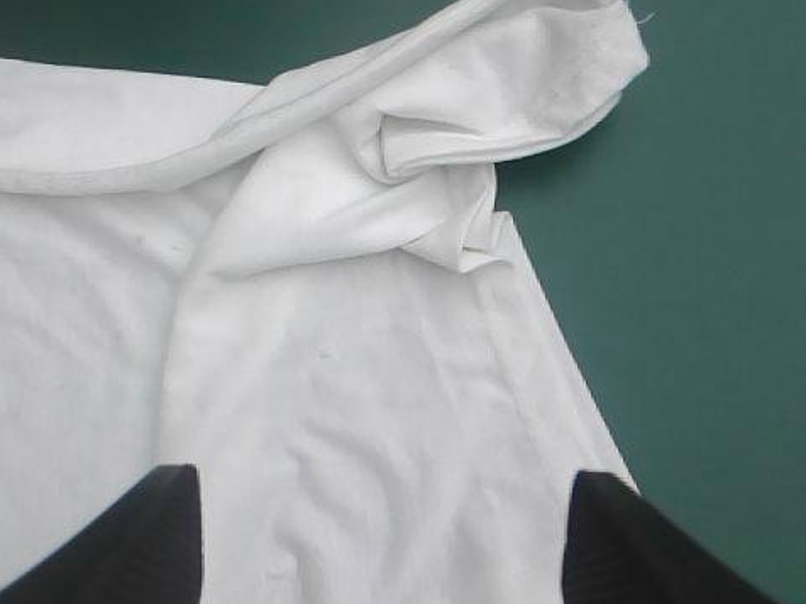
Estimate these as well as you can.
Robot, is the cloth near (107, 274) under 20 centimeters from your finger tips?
No.

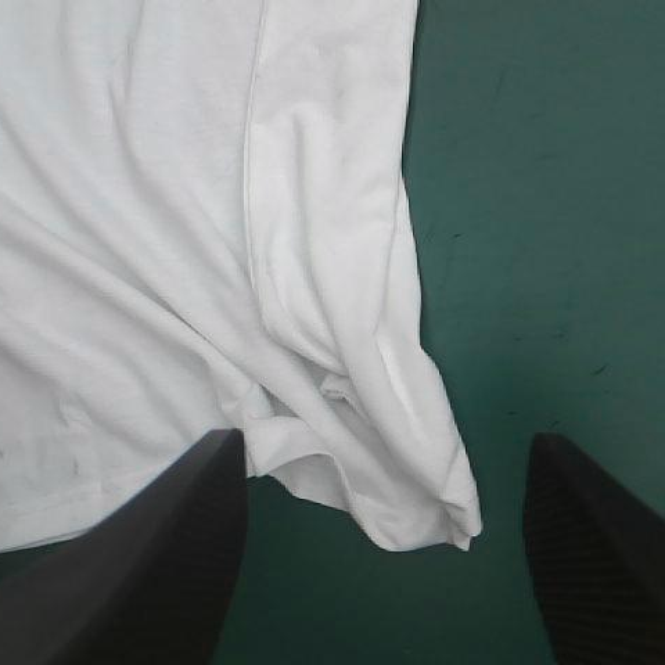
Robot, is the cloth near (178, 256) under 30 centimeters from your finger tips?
Yes.

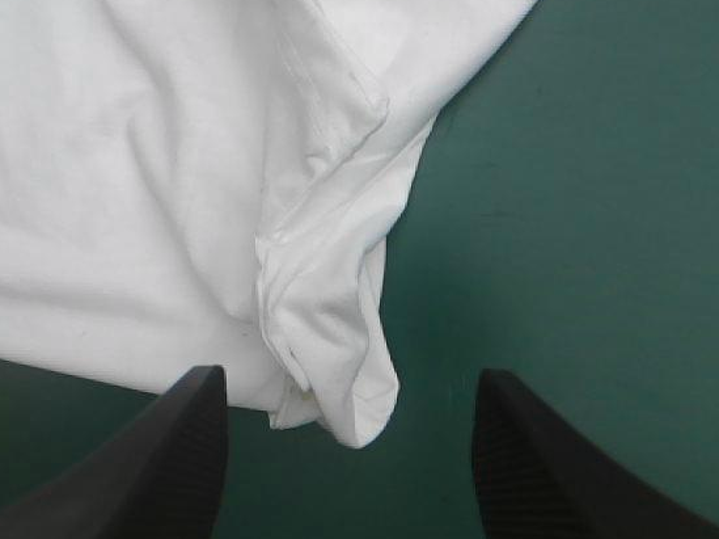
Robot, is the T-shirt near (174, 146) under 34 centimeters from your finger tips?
Yes.

